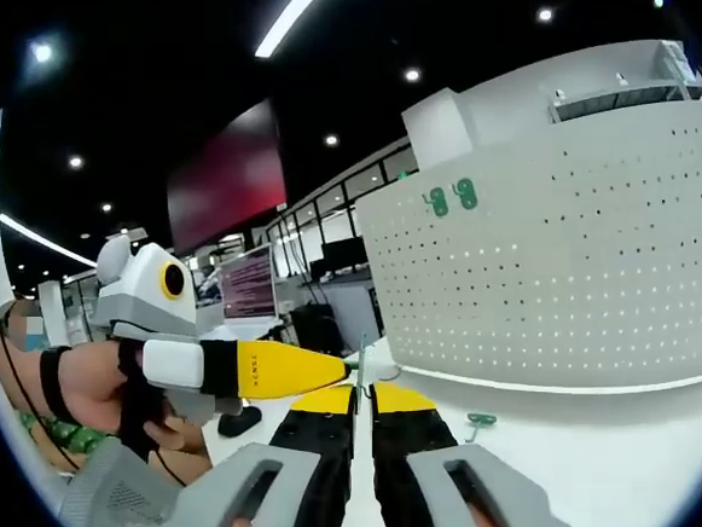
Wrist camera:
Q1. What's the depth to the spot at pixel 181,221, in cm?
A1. approx. 79 cm

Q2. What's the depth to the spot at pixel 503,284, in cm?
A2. approx. 32 cm

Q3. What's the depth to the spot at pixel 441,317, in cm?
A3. approx. 41 cm

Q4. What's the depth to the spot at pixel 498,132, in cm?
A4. approx. 211 cm

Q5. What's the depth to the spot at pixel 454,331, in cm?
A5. approx. 39 cm

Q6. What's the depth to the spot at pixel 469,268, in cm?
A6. approx. 35 cm

